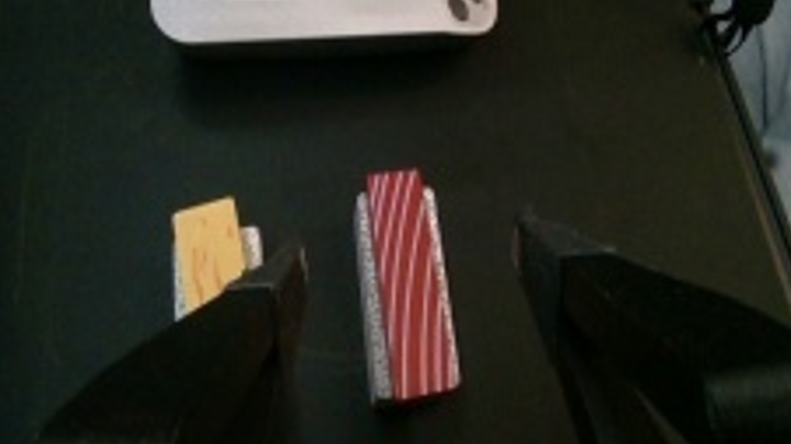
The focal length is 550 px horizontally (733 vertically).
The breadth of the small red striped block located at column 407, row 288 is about 0.04m.
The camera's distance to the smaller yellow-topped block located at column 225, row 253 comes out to 0.21m.
